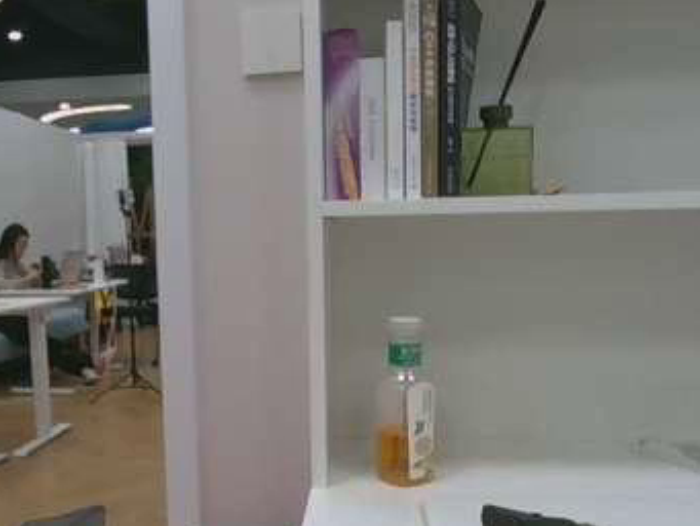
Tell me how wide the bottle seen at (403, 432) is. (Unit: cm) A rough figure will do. ~7 centimeters
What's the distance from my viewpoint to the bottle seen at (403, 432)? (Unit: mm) ~973 millimeters
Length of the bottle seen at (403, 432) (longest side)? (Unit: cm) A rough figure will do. ~20 centimeters
